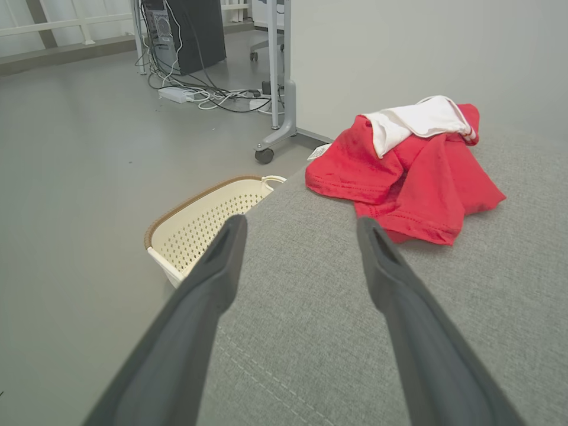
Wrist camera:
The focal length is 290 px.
**Please report the distance between the lens and the spot at pixel (565, 177).**
27.7cm

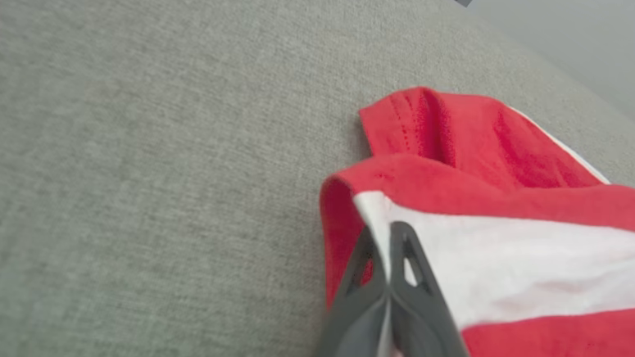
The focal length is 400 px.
**Please report the distance between the lens and the spot at pixel (350, 104).**
16.4cm

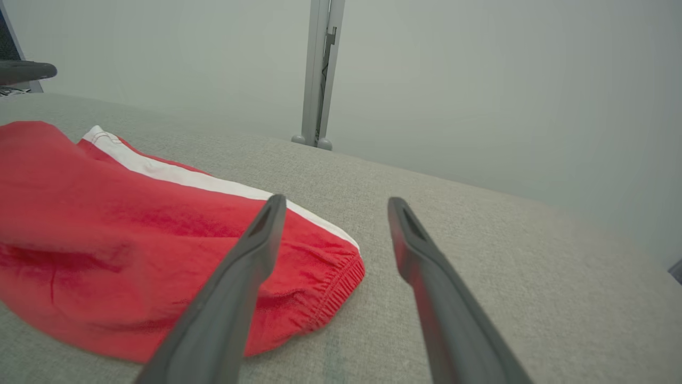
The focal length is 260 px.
**Please report the distance between the lens and the spot at pixel (325, 289).**
17.0cm

